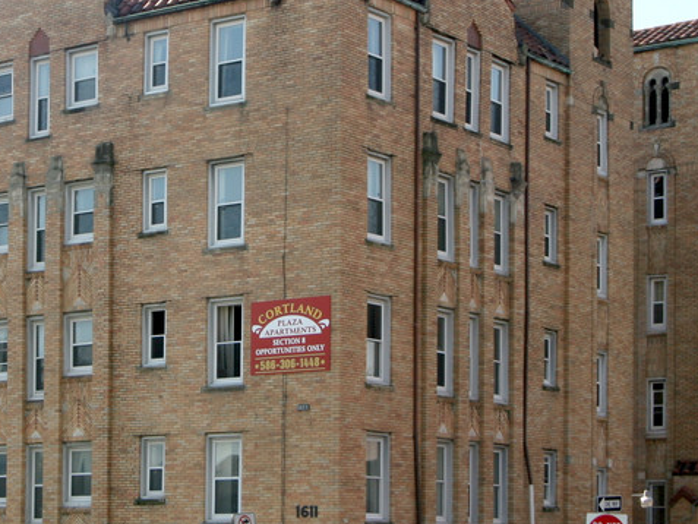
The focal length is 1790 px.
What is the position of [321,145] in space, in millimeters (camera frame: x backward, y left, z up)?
(-35436, 551, 2299)

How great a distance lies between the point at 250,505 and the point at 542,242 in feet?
36.1

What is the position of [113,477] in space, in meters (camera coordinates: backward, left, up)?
(-37.21, 4.91, -4.51)

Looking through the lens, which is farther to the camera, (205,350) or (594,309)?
(594,309)

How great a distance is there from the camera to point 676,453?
5232 centimetres

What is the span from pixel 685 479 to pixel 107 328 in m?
20.8

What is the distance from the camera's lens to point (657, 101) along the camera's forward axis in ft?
178

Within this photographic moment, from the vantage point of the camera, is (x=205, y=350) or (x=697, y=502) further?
(x=697, y=502)

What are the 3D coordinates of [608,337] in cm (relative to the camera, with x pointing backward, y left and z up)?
(-4558, -644, -188)

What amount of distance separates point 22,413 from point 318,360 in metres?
7.74

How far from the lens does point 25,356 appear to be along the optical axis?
3894 cm

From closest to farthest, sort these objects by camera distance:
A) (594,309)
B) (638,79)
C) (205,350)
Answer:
(205,350) < (594,309) < (638,79)

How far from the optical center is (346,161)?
35.4m

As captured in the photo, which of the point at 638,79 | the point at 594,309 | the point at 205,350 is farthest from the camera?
the point at 638,79

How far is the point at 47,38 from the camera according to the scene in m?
39.5

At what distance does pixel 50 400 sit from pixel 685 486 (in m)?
21.1

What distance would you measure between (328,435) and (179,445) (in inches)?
139

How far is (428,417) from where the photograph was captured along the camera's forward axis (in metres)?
37.5

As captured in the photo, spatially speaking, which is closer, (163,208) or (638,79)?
(163,208)

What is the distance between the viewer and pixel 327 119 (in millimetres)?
35467

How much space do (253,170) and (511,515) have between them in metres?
10.3

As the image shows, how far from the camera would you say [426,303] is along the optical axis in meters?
37.9

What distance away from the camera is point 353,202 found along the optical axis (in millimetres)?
35579
